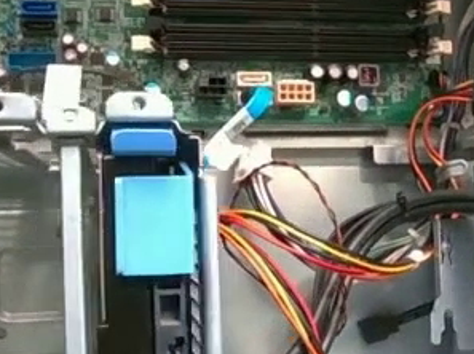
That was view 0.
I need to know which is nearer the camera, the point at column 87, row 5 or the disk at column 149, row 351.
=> The disk at column 149, row 351
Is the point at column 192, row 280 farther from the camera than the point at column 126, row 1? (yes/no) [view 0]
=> No
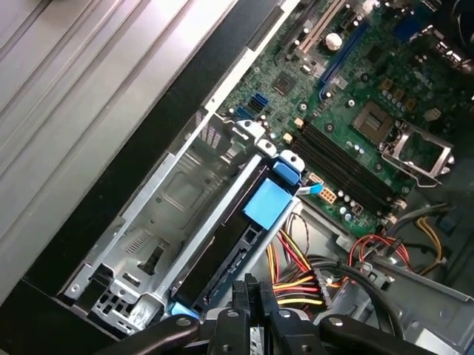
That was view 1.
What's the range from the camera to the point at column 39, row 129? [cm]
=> 31.4 cm
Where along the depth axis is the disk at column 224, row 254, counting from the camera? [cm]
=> 18.2 cm
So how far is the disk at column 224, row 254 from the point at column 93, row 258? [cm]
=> 7.4 cm
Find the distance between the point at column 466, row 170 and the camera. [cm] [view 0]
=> 31.0 cm
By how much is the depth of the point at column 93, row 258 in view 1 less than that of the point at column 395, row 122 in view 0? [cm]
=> 17.2 cm
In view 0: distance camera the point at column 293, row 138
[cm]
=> 33.0 cm
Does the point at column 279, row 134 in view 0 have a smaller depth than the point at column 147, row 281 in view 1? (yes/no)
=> No
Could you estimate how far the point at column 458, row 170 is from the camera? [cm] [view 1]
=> 31.1 cm
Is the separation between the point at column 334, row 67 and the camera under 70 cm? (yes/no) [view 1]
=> Yes
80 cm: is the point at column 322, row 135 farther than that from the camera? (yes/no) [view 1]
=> No
